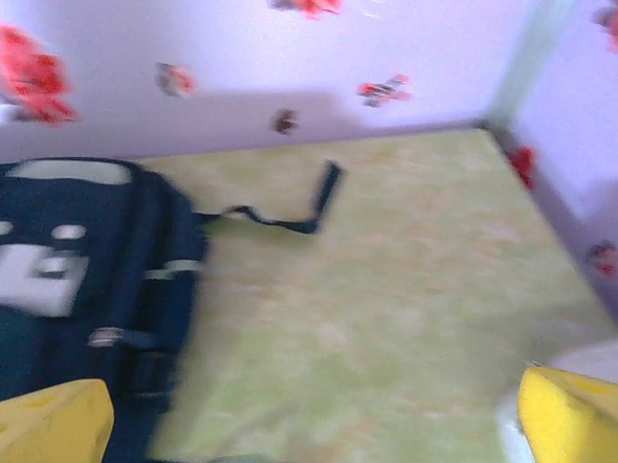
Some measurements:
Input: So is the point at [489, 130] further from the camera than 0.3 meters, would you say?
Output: yes
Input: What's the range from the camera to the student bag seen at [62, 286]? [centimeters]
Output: approx. 30.6 centimeters
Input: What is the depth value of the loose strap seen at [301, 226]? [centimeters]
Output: approx. 46.1 centimeters
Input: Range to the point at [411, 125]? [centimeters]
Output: approx. 59.5 centimeters
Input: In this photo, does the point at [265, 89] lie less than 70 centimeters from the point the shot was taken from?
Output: yes
